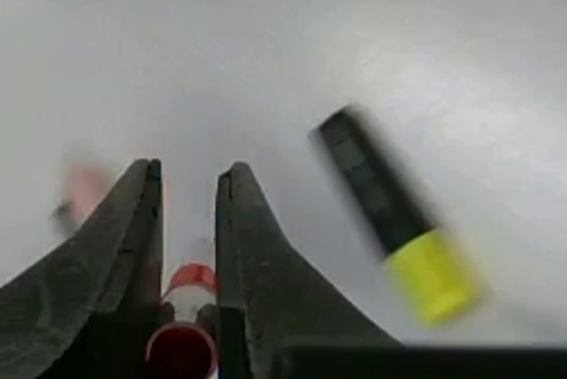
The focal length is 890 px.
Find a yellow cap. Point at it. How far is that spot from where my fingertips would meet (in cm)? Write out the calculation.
Where the fingertips would meet: at (191, 183), depth ≈ 14.9 cm
Yellow cap: at (436, 268), depth ≈ 37.5 cm
Ahead = object depth − fingertip depth = 37.5 − 14.9 = 22.6 cm
Right of the fingertips ≈ 9.5 cm
Down from the fingertips ≈ 6.5 cm
Total distance = √(ahead² + right² + down²) = √(22.6² + 9.5² + 6.5²) = 25.4 cm
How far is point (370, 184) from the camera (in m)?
0.401
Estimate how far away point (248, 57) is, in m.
0.469
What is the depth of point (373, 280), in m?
0.405
